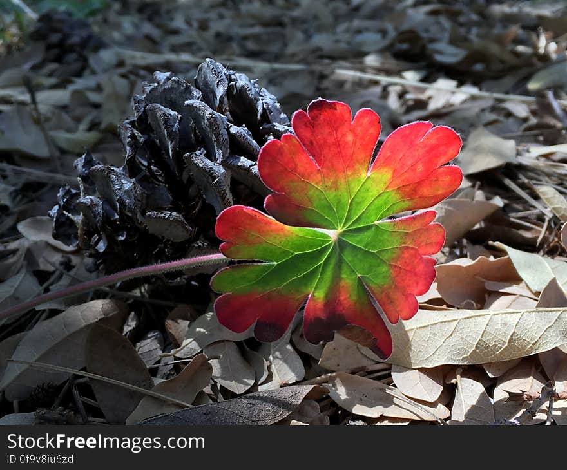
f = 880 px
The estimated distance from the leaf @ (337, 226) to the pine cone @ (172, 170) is 4.8 centimeters.
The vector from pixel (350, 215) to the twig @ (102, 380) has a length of 6.8 centimeters.
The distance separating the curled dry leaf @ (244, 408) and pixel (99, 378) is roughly 3.4 centimeters.
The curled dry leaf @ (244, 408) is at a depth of 19.4 centimeters.
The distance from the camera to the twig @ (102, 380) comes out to 20.1 centimeters.
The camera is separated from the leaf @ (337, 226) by 18.7 centimeters.
